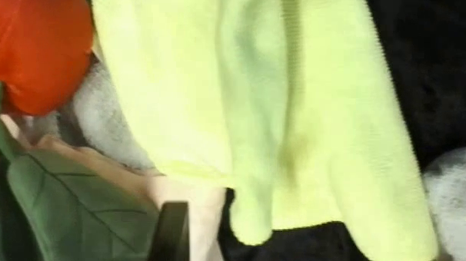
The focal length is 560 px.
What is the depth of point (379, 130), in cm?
26.4
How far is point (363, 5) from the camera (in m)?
0.236
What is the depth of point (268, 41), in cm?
21.4
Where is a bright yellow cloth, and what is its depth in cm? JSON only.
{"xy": [244, 61], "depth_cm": 20.7}
